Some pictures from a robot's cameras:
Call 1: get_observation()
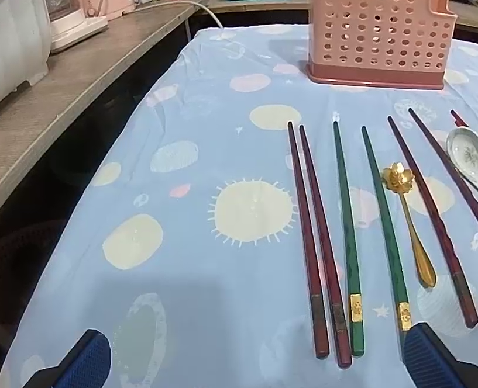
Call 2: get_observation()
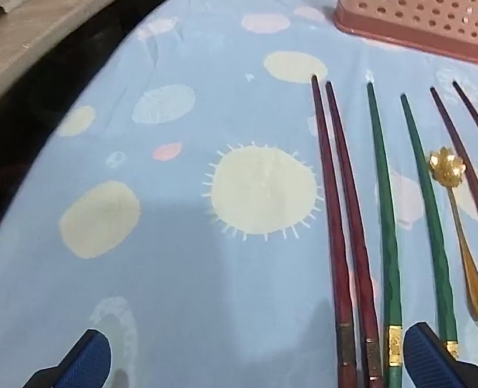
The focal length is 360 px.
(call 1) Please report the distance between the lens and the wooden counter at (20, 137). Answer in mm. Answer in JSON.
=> {"estimate_mm": 335}
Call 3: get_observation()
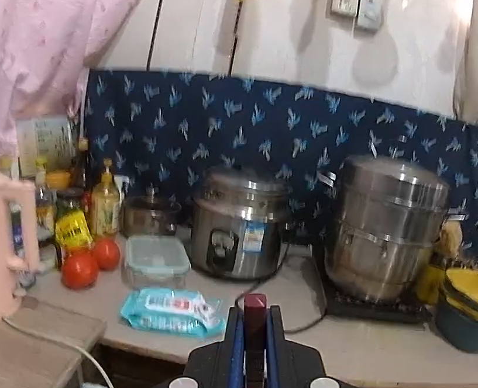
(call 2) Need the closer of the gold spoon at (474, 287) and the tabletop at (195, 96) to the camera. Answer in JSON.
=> {"estimate": "gold spoon"}
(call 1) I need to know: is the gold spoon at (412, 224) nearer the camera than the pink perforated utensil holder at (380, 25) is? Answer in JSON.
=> {"estimate": true}
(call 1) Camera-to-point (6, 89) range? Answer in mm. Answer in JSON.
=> {"estimate_mm": 399}
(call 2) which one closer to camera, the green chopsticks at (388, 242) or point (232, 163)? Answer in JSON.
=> {"estimate": "green chopsticks at (388, 242)"}
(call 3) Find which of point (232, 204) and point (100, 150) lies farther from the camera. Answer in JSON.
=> {"estimate": "point (100, 150)"}
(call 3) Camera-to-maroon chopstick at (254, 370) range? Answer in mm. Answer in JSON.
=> {"estimate_mm": 111}
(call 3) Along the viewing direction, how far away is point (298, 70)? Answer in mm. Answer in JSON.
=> {"estimate_mm": 1149}
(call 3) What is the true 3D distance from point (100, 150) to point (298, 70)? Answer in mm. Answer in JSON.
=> {"estimate_mm": 716}
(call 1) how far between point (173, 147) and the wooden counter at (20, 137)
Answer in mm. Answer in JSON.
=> {"estimate_mm": 174}
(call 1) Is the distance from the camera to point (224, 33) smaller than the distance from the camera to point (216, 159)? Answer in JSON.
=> {"estimate": false}
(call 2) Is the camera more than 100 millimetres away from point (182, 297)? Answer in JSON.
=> {"estimate": true}
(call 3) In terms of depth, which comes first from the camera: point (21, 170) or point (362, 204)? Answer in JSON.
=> {"estimate": "point (362, 204)"}
